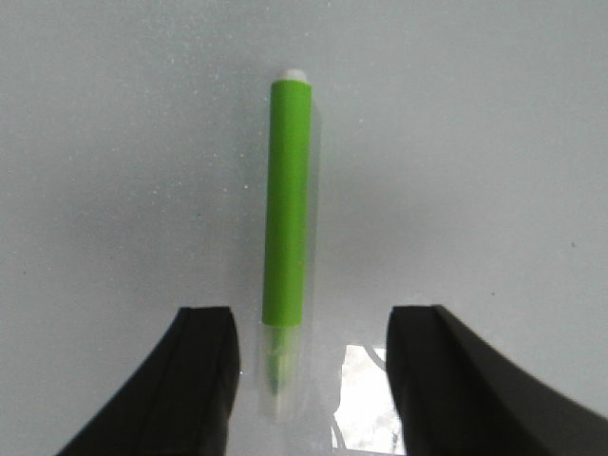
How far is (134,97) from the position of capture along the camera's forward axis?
0.617 ft

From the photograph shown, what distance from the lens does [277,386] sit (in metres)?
0.186

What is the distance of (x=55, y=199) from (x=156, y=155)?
0.044 metres

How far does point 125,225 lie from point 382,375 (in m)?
0.118

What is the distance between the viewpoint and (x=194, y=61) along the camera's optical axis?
0.618ft

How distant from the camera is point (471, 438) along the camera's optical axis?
0.073m

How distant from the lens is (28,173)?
0.188 meters

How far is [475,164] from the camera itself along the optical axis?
186 millimetres

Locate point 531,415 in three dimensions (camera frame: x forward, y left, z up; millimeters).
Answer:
(70, -34, -29)

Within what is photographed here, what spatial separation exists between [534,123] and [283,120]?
100mm

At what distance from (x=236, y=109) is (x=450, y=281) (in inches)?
4.31

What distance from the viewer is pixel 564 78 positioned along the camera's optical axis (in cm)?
18.7

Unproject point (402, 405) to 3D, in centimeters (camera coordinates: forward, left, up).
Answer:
(9.6, -2.1, -3.8)

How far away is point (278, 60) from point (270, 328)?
0.107 metres

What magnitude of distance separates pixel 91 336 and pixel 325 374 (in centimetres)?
9.4

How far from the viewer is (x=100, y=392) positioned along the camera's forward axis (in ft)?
0.612

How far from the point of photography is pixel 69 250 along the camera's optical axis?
187 millimetres

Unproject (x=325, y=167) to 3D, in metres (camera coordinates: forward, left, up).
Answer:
(0.188, -0.010, 0.020)
